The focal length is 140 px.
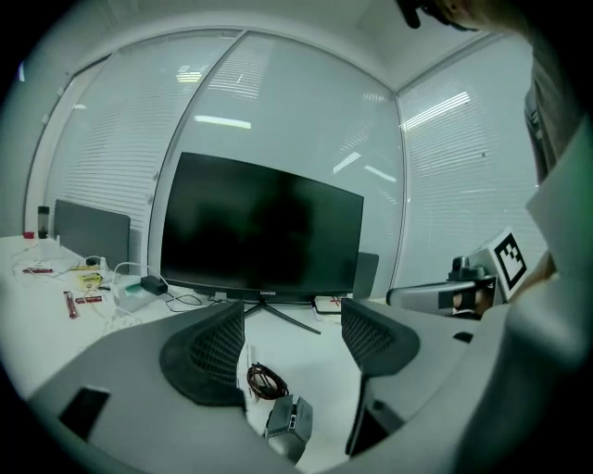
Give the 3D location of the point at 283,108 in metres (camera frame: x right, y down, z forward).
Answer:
(-0.059, -0.592, 0.520)

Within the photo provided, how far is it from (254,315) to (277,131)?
72.6 cm

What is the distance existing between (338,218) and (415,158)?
86.1 centimetres

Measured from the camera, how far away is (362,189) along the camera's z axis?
66.3 cm

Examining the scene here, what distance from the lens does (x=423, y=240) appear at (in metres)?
0.657

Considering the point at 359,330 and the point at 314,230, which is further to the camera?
the point at 314,230

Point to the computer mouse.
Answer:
[285,421]

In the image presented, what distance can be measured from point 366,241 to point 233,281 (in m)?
0.638

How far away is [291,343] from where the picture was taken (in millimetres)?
322

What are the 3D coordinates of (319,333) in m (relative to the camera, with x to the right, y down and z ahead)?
(0.070, 0.306, 0.377)

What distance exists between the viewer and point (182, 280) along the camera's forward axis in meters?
0.302

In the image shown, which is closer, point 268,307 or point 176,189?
point 176,189

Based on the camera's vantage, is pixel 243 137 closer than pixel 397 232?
Yes

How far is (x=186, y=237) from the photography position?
1.005 ft

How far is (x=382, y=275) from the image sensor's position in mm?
737

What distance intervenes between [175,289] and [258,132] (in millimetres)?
704

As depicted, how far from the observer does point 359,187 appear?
656mm

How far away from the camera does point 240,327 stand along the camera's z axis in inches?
2.99
